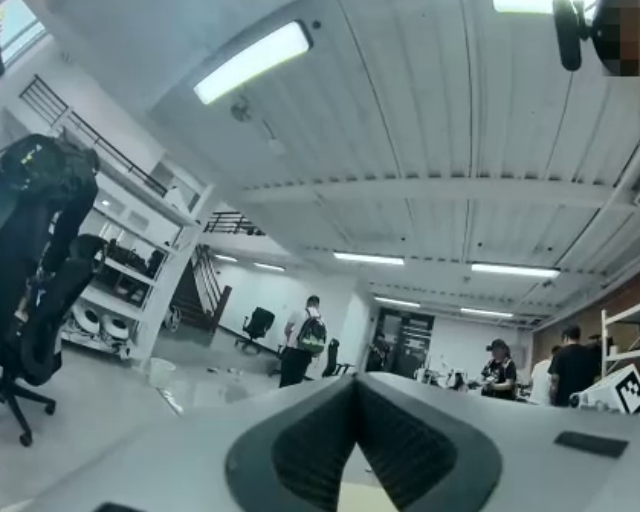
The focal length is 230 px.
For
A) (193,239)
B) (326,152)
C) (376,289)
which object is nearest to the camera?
(326,152)

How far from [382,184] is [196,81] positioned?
2.231 m

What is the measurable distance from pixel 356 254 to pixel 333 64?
8.685 feet

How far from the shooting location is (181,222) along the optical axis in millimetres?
2870

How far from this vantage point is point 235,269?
19.979ft

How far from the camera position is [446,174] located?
6.672 ft

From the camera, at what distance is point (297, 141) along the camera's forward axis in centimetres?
234.9

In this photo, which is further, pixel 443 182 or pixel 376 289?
pixel 376 289

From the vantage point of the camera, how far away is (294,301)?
199.91 inches

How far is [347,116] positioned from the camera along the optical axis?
1865mm

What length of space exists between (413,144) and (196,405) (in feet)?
11.089

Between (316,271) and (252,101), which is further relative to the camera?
(316,271)

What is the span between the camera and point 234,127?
2.419m

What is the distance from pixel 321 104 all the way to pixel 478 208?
2.022 metres

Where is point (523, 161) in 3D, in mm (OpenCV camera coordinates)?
(1766, -851, 1489)

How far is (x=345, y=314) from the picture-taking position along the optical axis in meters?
4.481

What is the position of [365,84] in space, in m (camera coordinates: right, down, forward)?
(0.324, -1.333, 1.519)

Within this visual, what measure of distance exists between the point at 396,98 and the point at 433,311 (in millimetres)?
4582

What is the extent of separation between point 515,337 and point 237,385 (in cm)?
581.4

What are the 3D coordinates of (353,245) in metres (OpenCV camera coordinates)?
(0.633, -0.205, 4.314)

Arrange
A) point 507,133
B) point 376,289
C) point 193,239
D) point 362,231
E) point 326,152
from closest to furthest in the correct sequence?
point 507,133 < point 326,152 < point 193,239 < point 362,231 < point 376,289

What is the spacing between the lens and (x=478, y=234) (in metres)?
2.668

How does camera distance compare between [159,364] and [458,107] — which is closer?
[458,107]
